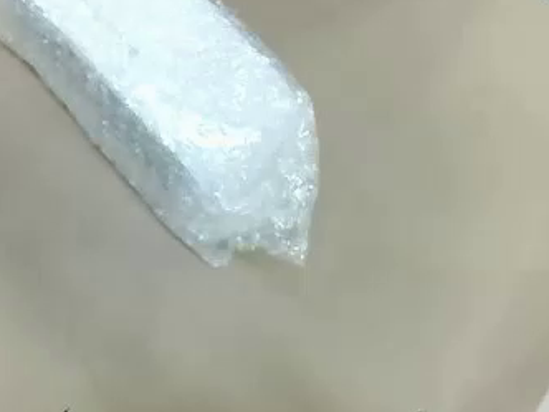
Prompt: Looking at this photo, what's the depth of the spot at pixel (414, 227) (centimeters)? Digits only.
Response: 21.9

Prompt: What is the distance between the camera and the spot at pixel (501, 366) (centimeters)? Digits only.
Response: 21.0

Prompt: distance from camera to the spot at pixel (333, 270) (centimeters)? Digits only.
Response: 21.1

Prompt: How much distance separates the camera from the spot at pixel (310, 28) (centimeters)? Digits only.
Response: 23.7

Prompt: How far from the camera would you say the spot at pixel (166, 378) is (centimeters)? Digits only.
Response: 19.3

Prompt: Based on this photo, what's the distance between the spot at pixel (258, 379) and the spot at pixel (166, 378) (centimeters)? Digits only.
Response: 3.1

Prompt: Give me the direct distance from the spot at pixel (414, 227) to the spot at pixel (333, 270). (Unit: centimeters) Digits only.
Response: 3.6

